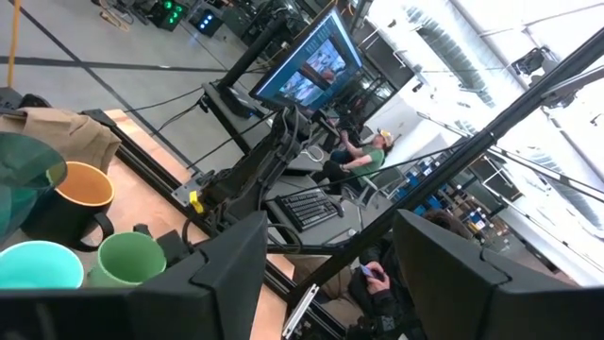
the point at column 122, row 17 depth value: 148.1 in
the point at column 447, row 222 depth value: 59.0 in
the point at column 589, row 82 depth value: 23.3 in
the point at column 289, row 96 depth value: 52.1 in
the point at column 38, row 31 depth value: 96.0 in
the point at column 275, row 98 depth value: 49.0 in
